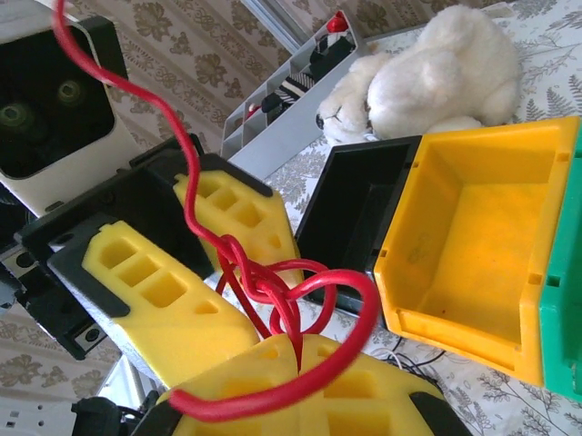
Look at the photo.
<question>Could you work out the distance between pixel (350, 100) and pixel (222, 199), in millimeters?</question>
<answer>331 millimeters</answer>
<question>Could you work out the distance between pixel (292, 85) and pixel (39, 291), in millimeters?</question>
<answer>508 millimeters</answer>
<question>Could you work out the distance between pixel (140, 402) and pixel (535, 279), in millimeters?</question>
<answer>642 millimeters</answer>
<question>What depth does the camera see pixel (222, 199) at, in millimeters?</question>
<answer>137 millimeters</answer>
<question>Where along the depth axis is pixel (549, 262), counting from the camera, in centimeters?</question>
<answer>21.1 centimeters</answer>
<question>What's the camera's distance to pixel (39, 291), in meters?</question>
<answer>0.143 meters</answer>
